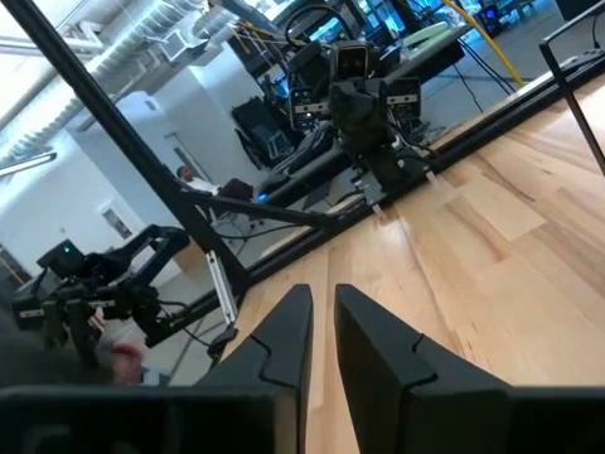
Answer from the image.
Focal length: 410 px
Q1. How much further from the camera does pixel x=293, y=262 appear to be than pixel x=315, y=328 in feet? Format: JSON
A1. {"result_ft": 0.9}

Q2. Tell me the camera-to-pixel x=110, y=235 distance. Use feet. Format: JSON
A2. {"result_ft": 16.3}

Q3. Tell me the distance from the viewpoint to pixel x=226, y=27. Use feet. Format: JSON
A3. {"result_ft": 16.5}

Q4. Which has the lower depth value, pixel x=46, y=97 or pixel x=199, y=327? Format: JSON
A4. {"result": "pixel x=199, y=327"}

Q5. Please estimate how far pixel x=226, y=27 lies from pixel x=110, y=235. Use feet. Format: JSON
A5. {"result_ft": 9.6}

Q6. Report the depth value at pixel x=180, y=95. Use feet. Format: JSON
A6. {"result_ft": 16.5}

